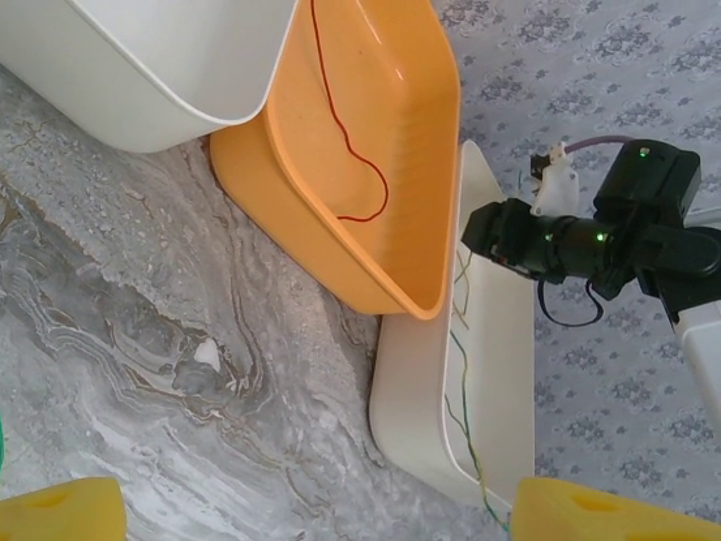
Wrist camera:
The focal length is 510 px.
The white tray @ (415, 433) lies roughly 343 millimetres from the fingertips.
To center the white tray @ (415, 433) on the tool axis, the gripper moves 82 millimetres right and 197 millimetres down.
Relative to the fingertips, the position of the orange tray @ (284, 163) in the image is higher.
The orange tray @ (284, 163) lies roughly 230 millimetres from the fingertips.
